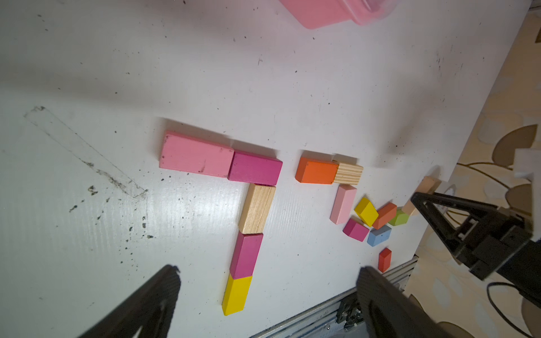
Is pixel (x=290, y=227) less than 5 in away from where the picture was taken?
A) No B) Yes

A) No

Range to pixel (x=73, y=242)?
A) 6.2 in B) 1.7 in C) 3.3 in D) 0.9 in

A) 6.2 in

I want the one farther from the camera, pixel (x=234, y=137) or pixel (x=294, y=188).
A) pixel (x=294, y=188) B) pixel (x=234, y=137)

A) pixel (x=294, y=188)

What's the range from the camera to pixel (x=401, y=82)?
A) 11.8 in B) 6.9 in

A) 11.8 in

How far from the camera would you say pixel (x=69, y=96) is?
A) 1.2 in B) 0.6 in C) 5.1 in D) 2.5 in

C) 5.1 in

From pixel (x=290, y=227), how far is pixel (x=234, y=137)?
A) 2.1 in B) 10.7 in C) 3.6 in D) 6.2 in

D) 6.2 in

